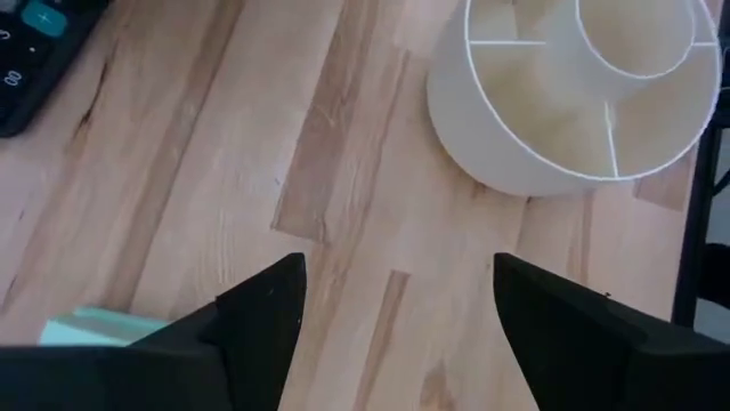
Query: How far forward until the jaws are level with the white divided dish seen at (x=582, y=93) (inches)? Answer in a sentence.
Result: Ignoring sideways offset, the white divided dish seen at (x=582, y=93) is ahead of the fingertips along the tool axis by 4.0 inches.
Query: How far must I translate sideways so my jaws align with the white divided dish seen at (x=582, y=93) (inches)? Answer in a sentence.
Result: The side-to-side move that centers the gripper on the white divided dish seen at (x=582, y=93) is 3.9 inches right.
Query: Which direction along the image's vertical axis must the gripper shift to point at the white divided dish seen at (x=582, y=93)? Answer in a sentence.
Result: From the wrist cam's viewpoint, getting the tool on the white divided dish seen at (x=582, y=93) means going up.
